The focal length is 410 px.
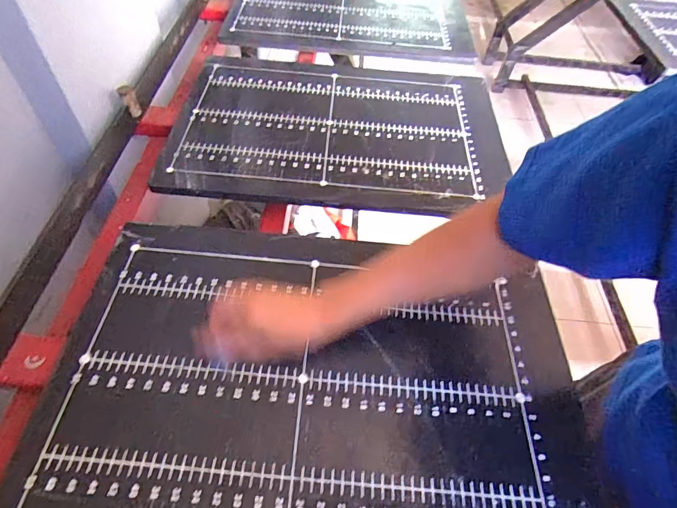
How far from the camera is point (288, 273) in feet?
1.829

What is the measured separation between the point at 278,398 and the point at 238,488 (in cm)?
9.2

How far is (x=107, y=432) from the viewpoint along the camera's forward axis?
1.388 feet

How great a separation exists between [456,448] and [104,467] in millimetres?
359

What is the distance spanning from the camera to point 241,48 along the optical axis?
96.7 cm

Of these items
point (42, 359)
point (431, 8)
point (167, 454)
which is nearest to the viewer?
point (167, 454)

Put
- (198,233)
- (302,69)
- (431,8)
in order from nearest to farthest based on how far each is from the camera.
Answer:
(198,233) < (302,69) < (431,8)

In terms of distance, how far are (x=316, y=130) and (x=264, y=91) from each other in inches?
6.51

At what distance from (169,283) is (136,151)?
1.221ft

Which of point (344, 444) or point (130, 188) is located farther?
point (130, 188)

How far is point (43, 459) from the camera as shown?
1.331ft

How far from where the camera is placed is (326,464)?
1.393 feet

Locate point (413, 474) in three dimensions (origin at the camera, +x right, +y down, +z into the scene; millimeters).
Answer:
(76, 224, 428)

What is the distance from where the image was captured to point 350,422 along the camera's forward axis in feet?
1.482

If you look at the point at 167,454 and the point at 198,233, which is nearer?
the point at 167,454

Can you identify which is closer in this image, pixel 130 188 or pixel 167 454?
pixel 167 454

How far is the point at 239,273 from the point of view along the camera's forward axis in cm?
55.2

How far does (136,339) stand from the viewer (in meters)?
0.489

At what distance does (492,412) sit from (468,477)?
77 millimetres

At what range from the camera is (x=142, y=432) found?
16.77 inches

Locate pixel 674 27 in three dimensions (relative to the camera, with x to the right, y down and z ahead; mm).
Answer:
(927, -628, 1134)

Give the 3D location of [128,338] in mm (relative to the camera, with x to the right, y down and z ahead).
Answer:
(-254, 101, 488)

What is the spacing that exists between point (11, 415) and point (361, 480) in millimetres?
398
